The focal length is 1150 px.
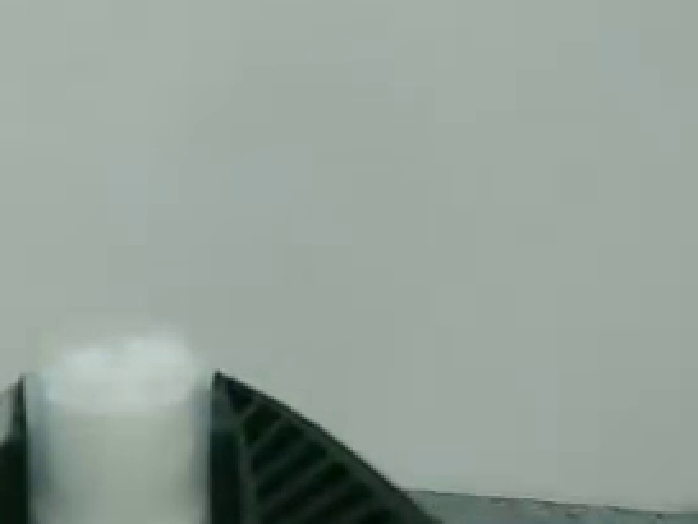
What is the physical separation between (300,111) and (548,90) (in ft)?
0.49

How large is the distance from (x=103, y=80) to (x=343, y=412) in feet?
0.87

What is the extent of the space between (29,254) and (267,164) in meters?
0.14

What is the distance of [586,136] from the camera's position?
0.70 meters

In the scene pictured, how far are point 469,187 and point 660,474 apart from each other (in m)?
0.30

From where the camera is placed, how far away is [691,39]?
0.69 m

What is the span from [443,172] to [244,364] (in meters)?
0.16

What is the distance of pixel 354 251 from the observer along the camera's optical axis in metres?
0.67

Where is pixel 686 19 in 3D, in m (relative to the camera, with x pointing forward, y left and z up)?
(0.688, -0.189, 0.138)

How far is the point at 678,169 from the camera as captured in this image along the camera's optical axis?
0.74 meters

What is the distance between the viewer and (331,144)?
2.082 ft

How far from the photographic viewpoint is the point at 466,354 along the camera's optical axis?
73.9cm

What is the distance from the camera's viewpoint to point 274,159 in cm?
62.4

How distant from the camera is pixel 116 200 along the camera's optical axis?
1.957 feet

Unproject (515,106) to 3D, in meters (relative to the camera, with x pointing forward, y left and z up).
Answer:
(0.670, -0.093, 0.088)

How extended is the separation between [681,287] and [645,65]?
0.16m

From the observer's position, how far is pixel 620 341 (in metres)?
0.78

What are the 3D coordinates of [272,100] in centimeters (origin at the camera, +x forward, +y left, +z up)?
(60.8, 4.0, 8.5)

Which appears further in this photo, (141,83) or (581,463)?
(581,463)
